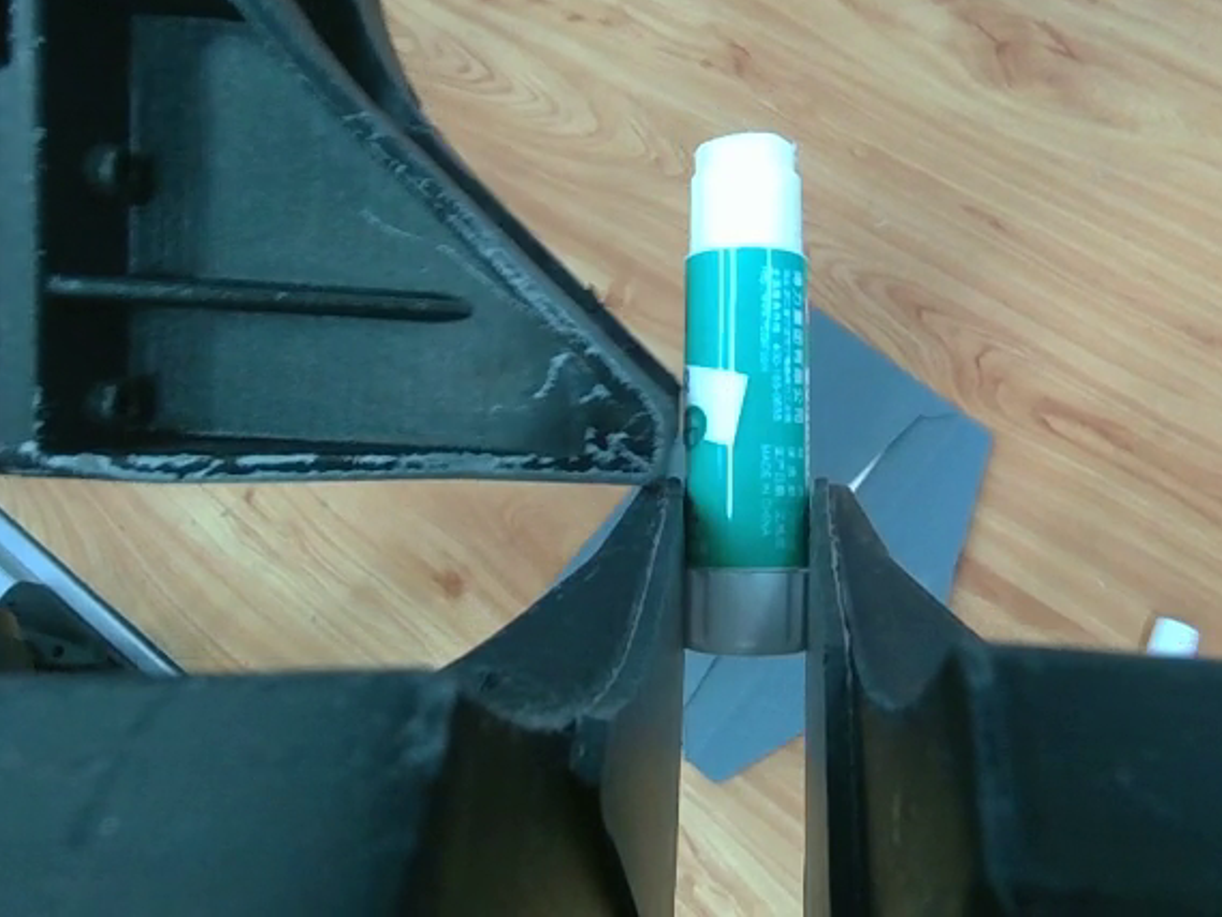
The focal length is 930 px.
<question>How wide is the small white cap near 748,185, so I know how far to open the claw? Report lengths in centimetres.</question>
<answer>1.7 centimetres</answer>
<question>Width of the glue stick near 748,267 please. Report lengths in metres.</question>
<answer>0.018 metres</answer>
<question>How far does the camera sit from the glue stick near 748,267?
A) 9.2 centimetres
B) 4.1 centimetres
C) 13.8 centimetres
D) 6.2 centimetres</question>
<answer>C</answer>
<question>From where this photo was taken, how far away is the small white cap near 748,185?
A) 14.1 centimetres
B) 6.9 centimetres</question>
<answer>A</answer>
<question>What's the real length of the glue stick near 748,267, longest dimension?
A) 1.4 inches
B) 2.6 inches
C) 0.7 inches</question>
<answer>B</answer>
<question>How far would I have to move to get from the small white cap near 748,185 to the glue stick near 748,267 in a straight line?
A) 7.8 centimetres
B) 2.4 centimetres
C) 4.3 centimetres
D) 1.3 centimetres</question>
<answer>D</answer>
